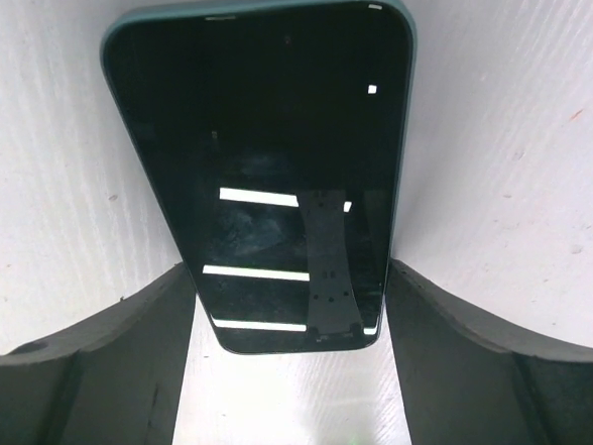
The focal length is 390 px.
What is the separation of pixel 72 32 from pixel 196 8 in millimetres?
34

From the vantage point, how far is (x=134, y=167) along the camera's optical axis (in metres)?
0.118

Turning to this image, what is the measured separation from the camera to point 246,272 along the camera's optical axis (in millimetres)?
136

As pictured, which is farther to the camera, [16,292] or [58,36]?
[16,292]

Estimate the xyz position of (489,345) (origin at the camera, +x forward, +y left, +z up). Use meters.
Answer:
(0.070, -0.035, -0.022)

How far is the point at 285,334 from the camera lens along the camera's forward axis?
0.162 metres

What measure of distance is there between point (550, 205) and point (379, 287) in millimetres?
62

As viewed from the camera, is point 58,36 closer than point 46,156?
Yes

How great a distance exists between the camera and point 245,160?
10.4 centimetres

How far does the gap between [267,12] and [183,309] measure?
0.091 meters

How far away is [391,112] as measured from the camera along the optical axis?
96 mm

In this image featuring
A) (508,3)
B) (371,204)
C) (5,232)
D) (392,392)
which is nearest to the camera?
(508,3)

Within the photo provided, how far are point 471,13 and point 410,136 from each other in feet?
0.108

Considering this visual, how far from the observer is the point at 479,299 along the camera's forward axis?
162mm

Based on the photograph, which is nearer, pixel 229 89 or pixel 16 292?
pixel 229 89

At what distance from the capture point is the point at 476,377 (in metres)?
0.073

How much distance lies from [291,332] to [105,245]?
79 millimetres

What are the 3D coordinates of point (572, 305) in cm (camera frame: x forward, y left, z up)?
(16.4, -11.5, -3.5)

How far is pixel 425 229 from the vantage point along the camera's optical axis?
0.443 ft

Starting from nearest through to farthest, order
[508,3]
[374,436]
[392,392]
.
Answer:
[508,3]
[392,392]
[374,436]

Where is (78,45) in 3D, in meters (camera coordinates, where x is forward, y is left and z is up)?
(0.094, 0.053, 0.043)

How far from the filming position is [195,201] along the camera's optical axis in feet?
0.373

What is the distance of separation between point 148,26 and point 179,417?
237 mm
